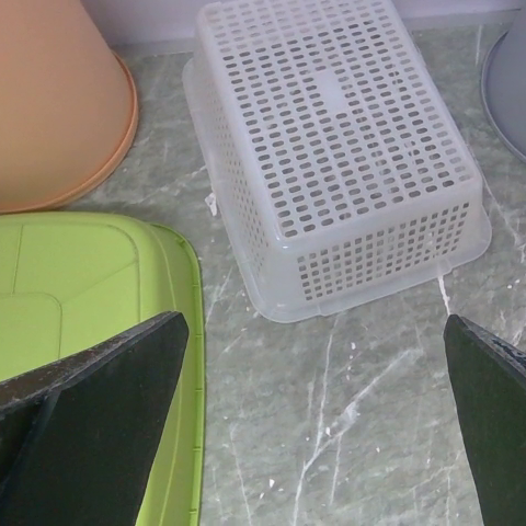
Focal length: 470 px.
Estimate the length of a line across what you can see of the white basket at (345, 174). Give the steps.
True size ≈ 25.3 cm
Edges: (211, 178), (442, 101)
Size in the image = √((442 − 211)² + (178 − 101)²) = 243 px
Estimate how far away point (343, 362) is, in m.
0.46
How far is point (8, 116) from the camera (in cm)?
39.8
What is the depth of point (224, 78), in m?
0.44
